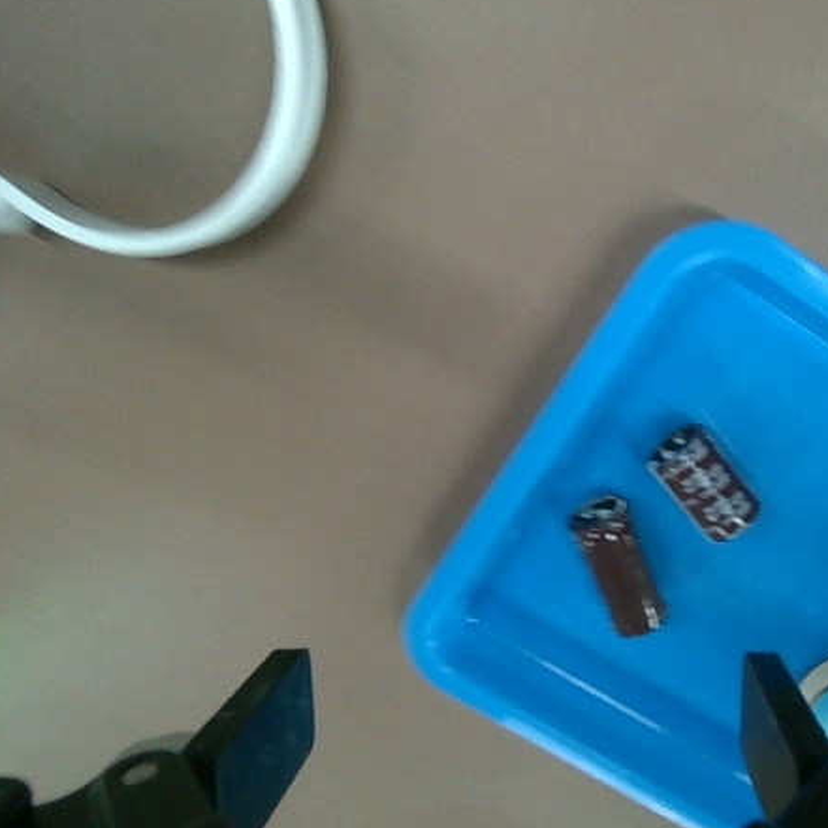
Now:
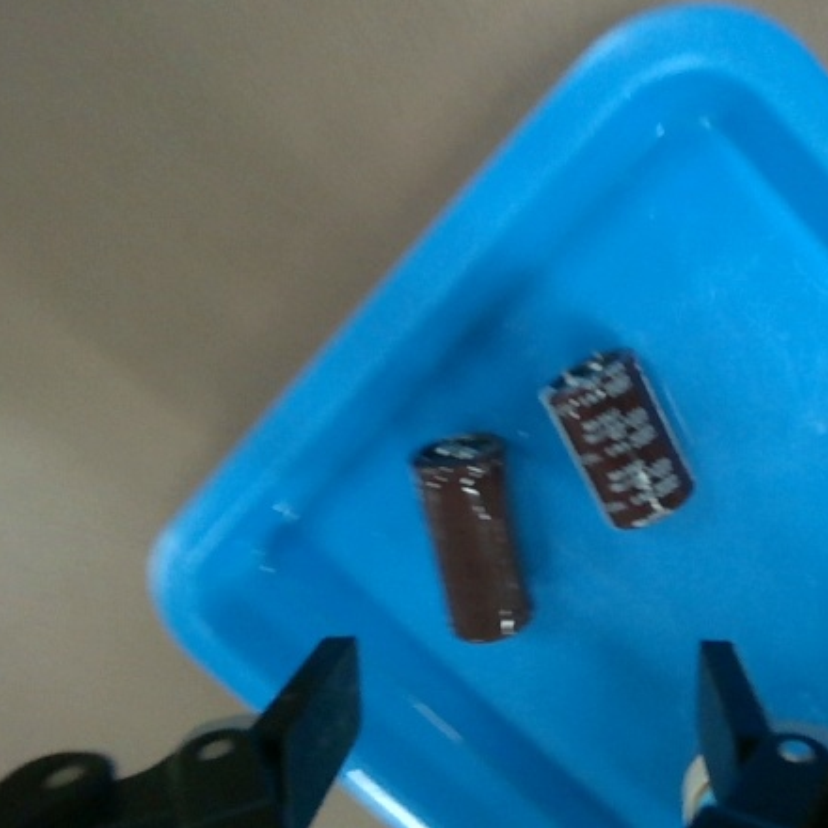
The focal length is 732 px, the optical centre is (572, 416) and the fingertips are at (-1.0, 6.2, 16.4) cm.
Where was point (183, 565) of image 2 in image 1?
[428, 631]
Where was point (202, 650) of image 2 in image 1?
[448, 684]
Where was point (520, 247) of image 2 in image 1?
[618, 381]
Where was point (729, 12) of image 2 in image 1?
[723, 228]
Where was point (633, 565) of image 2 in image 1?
[731, 564]
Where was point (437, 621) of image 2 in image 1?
[603, 628]
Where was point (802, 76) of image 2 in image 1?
[776, 255]
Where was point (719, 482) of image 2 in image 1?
[777, 497]
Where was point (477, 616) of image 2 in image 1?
[631, 620]
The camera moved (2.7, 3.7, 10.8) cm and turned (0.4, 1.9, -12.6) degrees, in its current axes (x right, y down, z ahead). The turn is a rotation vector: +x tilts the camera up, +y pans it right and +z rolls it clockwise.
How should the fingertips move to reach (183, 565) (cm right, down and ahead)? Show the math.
Same point in image 1: (428, 631)
Lens distortion: small
Without the rotation = (428, 631) rotated by (-0.4, -1.9, 12.6) degrees = (358, 599)
Parallax in x = 358 - 183 = 175 px
Pixels from centre = 358 - 572 = -214 px
Depth = (focal length * move right - pixels from centre * move ahead) / parallax = (732 * 2.7 - (-214) * 10.8) / 175 = (1976.4 - (-2311.2)) / 175 = 4287.6 / 175 = 24.5 cm
Right of the camera = (x - centre x) * depth / focal length = (183 - 572) * 24.5 / 732 = -13.0 cm
Down from the camera = (y - centre y) * depth / focal length = (565 - 416) * 24.5 / 732 = 5.0 cm
From the fingertips = (right, down, depth) - fingertips = (-13.0, 5.0, 24.5) - (-1.0, 6.2, 16.4) = (-12.0, -1.2, 8.1) cm
Between the fingers? no
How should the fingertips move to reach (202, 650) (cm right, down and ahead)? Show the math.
Same point in image 1: (448, 684)
Lens distortion: small
Without the rotation = (448, 684) rotated by (-0.4, -1.9, 12.6) degrees = (366, 655)
Parallax in x = 366 - 202 = 164 px
Pixels from centre = 366 - 572 = -206 px
Depth = (focal length * move right - pixels from centre * move ahead) / parallax = (732 * 2.7 - (-206) * 10.8) / 164 = (1976.4 - (-2224.8)) / 164 = 4201.2 / 164 = 25.6 cm
Right of the camera ~ -13.1 cm
Down from the camera ~ 8.3 cm
From the fingertips = (right, down, depth) - fingertips = (-13.1, 8.3, 25.6) - (-1.0, 6.2, 16.4) = (-12.1, 2.1, 9.2) cm
Between the fingers? no
